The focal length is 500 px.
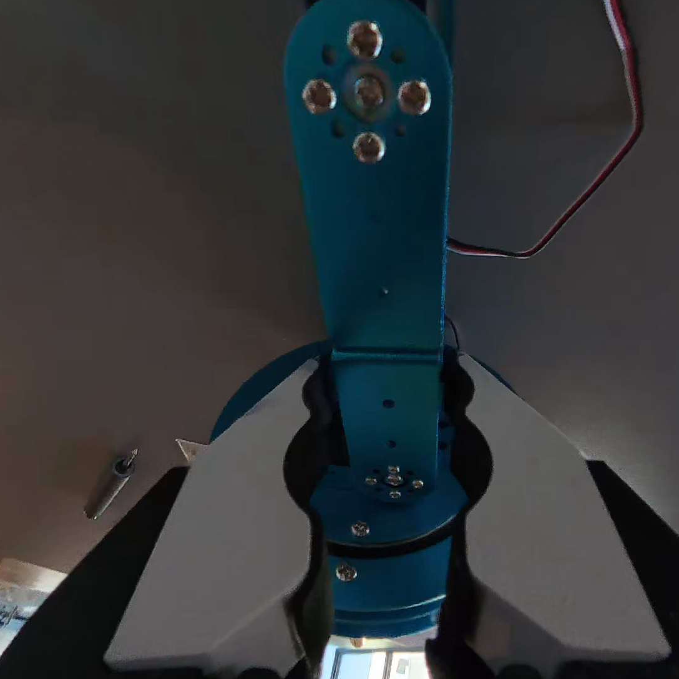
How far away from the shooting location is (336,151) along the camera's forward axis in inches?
3.76

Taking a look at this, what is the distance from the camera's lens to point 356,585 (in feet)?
0.462

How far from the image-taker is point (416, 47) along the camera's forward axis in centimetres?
8.5

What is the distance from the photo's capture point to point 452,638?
0.282ft

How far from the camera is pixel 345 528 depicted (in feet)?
0.486

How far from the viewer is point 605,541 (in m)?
0.070

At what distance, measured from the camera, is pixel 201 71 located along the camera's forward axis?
160mm

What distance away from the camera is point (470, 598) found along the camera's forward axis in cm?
6.5

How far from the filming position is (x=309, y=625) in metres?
0.070

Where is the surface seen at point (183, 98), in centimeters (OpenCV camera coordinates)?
(-4.4, -6.9, 16.7)
